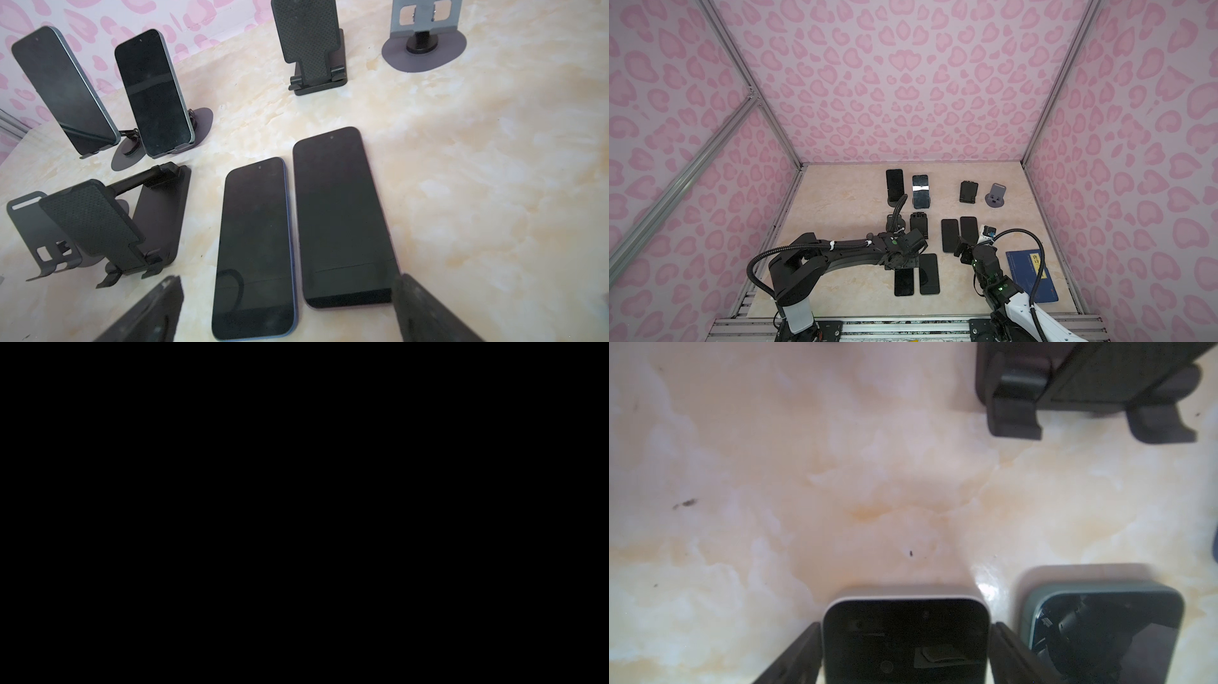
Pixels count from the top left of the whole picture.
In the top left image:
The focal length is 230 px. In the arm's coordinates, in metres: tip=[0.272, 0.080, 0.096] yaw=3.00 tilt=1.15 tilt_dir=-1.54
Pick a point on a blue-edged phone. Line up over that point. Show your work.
Blue-edged phone: at (63, 90)
Where the gripper would land: (328, 310)
Offset right in the image ≈ -0.295 m
Offset up in the image ≈ 0.230 m
Image right, in the arm's axes = (cos(yaw), sin(yaw)) = (cos(3.00), sin(3.00)) = (-0.990, 0.141)
Image up, in the arm's axes = (-sin(yaw), cos(yaw)) = (-0.141, -0.990)
Move = offset right * image right + offset up * image up = -0.295 * (-0.990, 0.141) + 0.230 * (-0.141, -0.990) = (0.260, -0.269) m
Target = tip + move = (0.272, 0.080) + (0.260, -0.269) = (0.532, -0.189) m
Distance to move = sqrt(0.260^2 + (-0.269)^2) = 0.374 m
Lined up already (within 0.02 m)? 0.374 >= 0.02, so no
